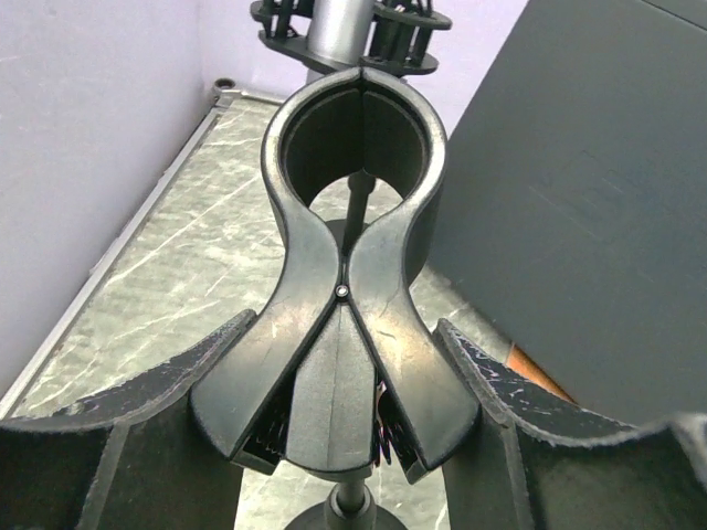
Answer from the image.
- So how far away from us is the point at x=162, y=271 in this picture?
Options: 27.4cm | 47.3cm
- 47.3cm
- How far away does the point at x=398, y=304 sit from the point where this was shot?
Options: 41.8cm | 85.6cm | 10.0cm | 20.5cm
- 10.0cm
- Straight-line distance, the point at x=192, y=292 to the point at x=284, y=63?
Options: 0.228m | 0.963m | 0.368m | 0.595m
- 0.368m
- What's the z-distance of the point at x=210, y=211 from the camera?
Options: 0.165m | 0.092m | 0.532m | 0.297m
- 0.532m
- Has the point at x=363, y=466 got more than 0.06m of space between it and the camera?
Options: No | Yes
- Yes
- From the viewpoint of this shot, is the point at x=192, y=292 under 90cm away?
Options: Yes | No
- Yes
